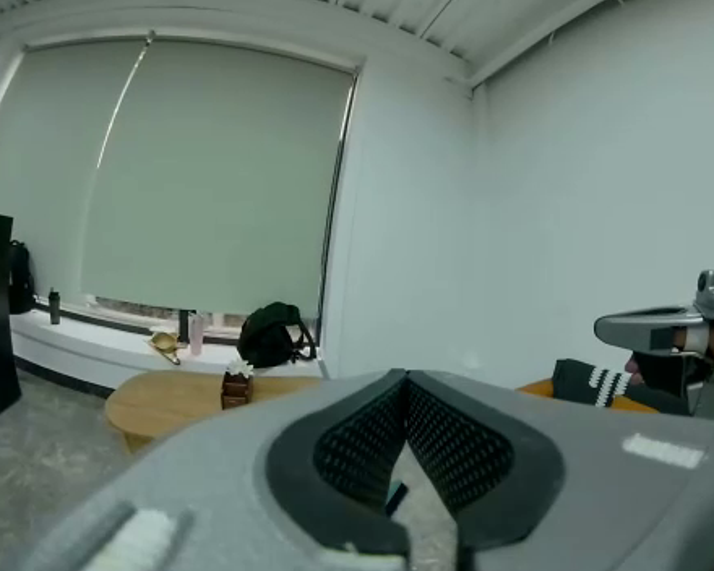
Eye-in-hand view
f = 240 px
The spot at (560, 336) vs the spot at (216, 180): is the first one nearer the camera? (Y/N)

Y

What's the camera's distance to the spot at (393, 250)?

157 cm

Estimate, in the real 3D scene, the distance from the spot at (292, 315) to the spot at (560, 336).

153 cm

The spot at (448, 312) — depth?

174 cm

what is distance of the spot at (292, 315) to the camera

149 cm

Need depth of the spot at (422, 34) from the camera.

129 cm

Length of the straight line joining the spot at (422, 34) and the spot at (448, 312)?

223 cm

